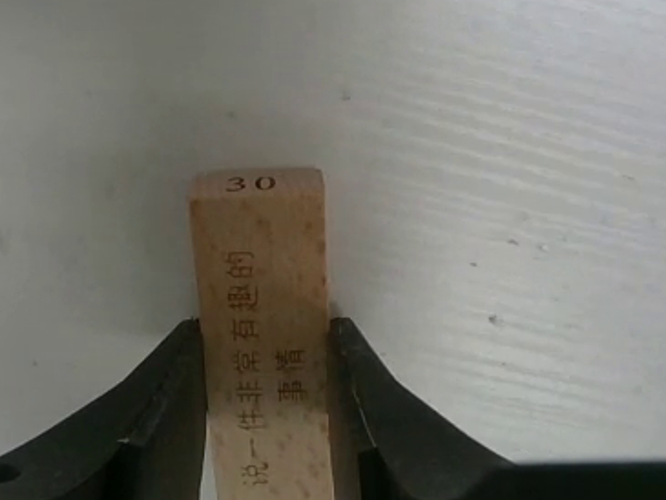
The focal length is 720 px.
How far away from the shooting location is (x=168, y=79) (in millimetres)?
132

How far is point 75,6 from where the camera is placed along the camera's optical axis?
12.7 centimetres

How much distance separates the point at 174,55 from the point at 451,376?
0.287 feet

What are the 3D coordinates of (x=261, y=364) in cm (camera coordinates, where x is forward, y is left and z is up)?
(14.0, 1.4, -2.2)

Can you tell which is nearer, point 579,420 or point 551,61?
point 551,61

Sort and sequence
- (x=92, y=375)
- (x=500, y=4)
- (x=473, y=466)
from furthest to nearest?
(x=92, y=375)
(x=500, y=4)
(x=473, y=466)

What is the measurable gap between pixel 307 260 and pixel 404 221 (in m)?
0.023

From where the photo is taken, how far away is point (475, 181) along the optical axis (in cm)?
14.0

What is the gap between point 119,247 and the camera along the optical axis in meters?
0.146

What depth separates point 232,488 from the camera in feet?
0.495

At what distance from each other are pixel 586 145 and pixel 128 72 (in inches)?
3.41

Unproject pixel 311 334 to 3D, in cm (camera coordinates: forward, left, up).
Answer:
(13.7, 0.4, -1.6)

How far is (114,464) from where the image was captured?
76 mm

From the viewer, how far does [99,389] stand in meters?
0.159

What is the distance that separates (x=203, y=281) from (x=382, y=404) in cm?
5.1

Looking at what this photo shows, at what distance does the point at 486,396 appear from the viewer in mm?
159

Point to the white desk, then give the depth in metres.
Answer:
(621, 72), 0.132 metres

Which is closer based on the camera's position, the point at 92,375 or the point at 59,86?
the point at 59,86
